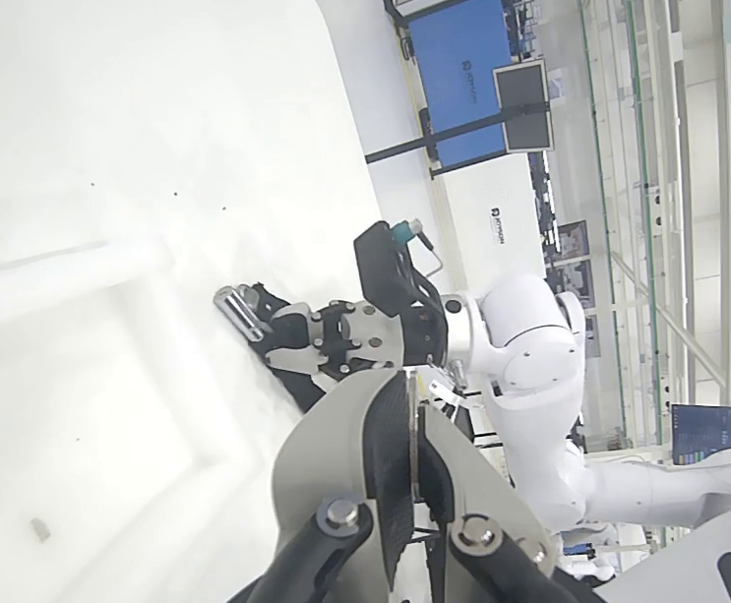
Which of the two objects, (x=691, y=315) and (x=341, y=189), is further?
(x=691, y=315)

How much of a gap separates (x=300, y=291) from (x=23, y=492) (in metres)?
0.354

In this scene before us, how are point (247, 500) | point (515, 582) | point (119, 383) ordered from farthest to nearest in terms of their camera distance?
1. point (247, 500)
2. point (119, 383)
3. point (515, 582)

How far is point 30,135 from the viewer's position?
28.4cm

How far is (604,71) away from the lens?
16.364 ft

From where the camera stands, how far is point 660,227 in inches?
199.81

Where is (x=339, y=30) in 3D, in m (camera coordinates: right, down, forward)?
(-0.155, -1.720, 3.404)

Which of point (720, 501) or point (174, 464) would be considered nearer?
point (174, 464)

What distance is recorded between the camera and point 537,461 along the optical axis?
1.624 ft

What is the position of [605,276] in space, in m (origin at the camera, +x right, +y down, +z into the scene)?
(2.794, -0.311, 5.409)

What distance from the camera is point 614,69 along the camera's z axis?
16.234ft

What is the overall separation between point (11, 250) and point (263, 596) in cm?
25.6

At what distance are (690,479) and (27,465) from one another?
28.52 inches

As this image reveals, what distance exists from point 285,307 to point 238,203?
104 millimetres

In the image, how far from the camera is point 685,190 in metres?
4.850

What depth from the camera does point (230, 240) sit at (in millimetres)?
439

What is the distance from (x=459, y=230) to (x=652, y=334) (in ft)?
8.939

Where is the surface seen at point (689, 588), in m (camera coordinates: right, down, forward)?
(0.331, 0.286, 0.398)

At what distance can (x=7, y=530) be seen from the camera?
0.194m

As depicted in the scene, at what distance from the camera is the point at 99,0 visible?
364 mm

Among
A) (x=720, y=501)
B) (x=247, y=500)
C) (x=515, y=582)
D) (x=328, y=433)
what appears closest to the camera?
(x=515, y=582)

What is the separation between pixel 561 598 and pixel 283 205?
1.711 ft

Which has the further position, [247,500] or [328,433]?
[247,500]
